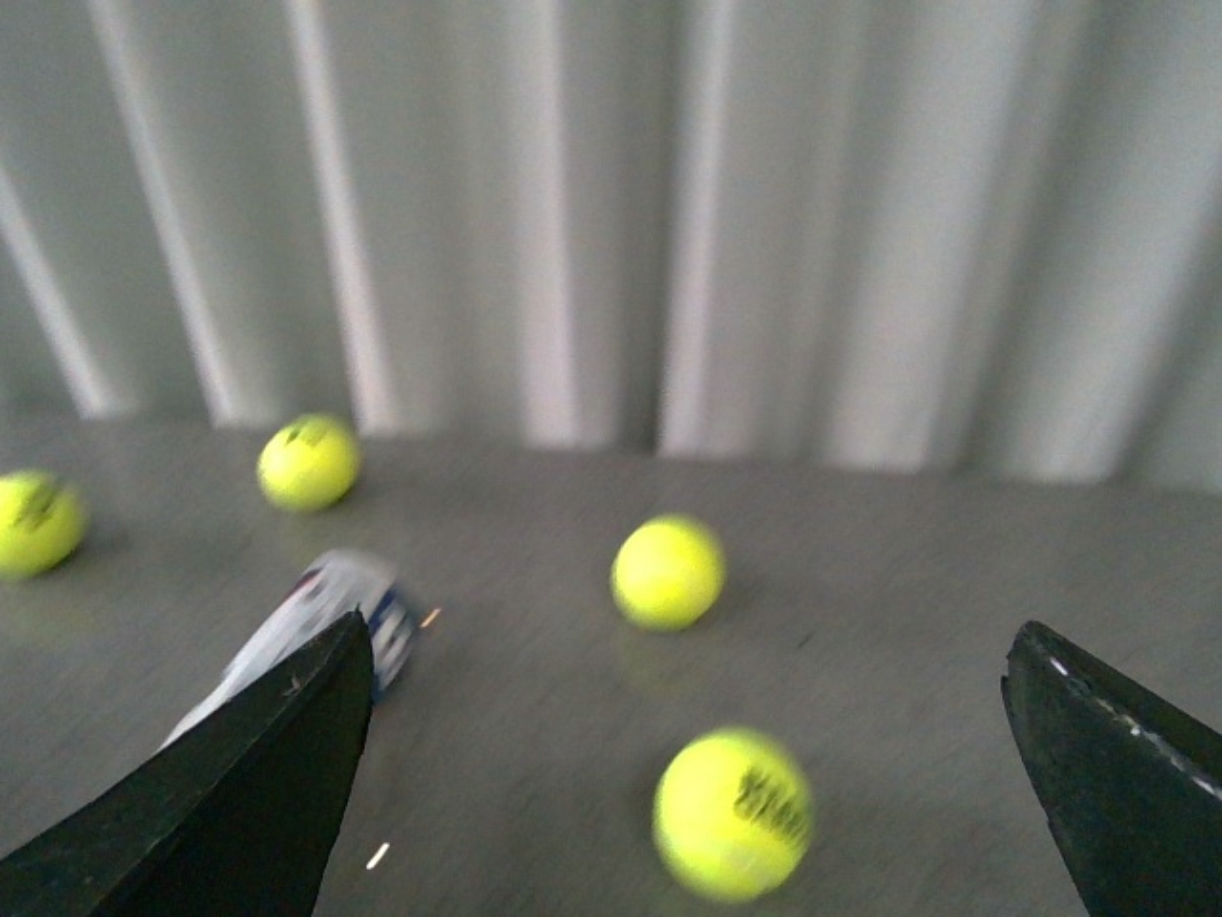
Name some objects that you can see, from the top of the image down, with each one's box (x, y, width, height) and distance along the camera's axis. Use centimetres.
1. yellow tennis ball: [258, 415, 103, 97], 57.3 cm
2. yellow tennis ball: [0, 470, 88, 109], 51.5 cm
3. yellow tennis ball: [611, 516, 115, 114], 46.7 cm
4. yellow tennis ball: [653, 728, 160, 174], 31.6 cm

